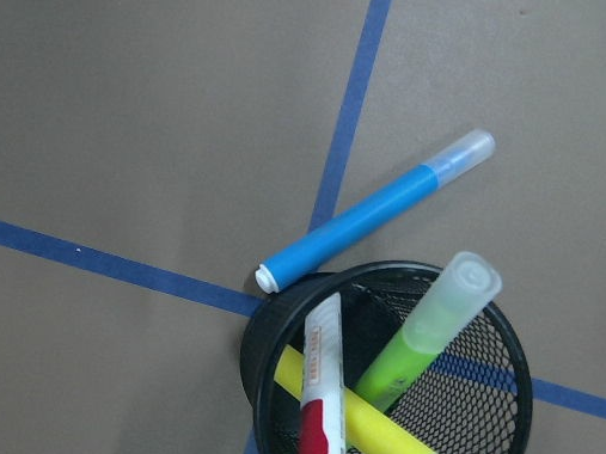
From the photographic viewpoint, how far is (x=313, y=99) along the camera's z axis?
27.2cm

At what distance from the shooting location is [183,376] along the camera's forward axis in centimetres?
25.0

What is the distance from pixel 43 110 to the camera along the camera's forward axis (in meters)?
0.249

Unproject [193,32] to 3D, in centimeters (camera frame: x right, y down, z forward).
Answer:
(-5.2, -9.1, 26.4)

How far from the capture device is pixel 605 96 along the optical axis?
303 mm

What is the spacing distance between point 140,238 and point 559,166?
21.6 cm

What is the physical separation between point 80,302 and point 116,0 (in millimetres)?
140

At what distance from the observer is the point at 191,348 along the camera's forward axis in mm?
252

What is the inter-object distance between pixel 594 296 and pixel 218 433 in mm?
205

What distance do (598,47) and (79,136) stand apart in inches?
10.67

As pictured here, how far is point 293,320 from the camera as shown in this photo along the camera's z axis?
0.182m

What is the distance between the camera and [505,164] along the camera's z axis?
0.948ft

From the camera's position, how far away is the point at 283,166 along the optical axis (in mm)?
267

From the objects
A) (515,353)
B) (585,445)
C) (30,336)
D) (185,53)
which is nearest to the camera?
(515,353)

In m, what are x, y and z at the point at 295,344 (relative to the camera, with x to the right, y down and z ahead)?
(-0.003, 0.054, 0.251)

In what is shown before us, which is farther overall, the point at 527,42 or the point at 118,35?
the point at 527,42

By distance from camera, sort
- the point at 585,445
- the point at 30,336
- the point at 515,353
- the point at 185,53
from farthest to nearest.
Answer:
the point at 585,445 > the point at 185,53 > the point at 30,336 > the point at 515,353

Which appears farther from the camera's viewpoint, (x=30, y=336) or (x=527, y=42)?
(x=527, y=42)

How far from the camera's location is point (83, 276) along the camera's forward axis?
24.6 cm

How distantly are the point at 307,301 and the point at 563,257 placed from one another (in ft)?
0.560

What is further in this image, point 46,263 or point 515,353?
point 46,263

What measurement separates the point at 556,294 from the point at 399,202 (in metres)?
0.100

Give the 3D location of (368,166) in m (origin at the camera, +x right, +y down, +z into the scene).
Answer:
(0.032, -0.030, 0.275)
